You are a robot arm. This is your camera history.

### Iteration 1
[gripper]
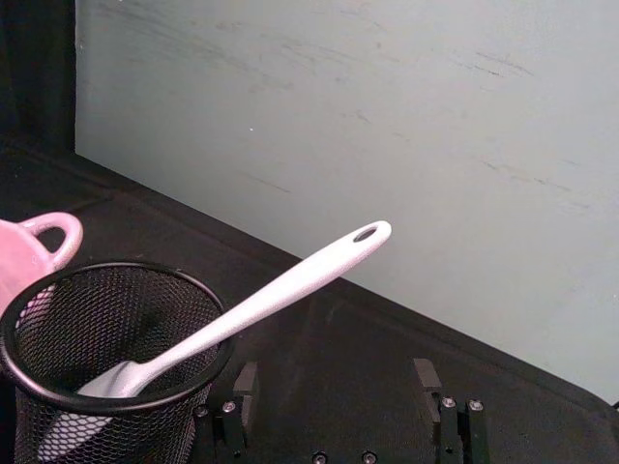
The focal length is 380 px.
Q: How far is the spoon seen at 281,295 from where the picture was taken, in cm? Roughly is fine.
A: About 16 cm.
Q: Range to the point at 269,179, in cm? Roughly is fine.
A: About 77 cm.
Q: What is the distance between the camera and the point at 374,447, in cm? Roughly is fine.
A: About 28 cm.

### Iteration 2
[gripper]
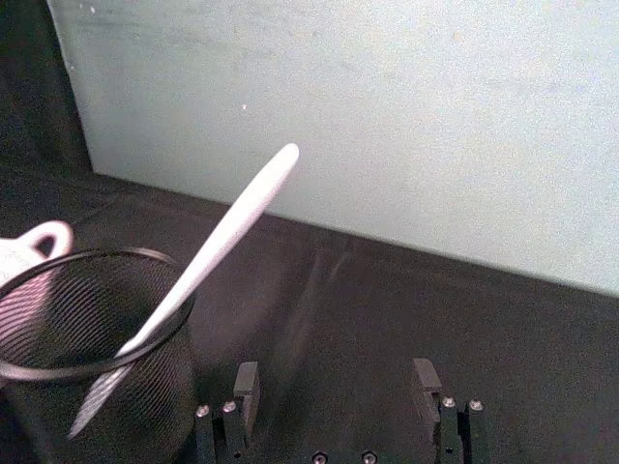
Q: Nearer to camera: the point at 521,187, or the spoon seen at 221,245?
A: The spoon seen at 221,245.

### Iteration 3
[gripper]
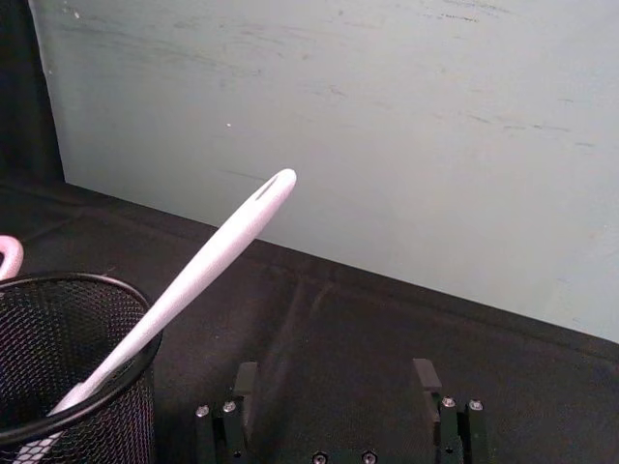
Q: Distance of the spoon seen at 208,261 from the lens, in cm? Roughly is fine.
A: About 13 cm.
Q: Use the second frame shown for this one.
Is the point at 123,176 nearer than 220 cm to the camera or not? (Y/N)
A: Y.
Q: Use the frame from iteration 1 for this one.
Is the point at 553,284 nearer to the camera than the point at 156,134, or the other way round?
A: The point at 553,284.
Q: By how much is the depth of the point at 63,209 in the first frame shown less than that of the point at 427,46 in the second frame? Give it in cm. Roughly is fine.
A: 21 cm.
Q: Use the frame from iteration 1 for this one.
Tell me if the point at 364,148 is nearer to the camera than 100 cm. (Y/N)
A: Y.
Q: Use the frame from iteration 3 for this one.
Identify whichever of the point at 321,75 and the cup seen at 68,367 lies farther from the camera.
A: The point at 321,75.
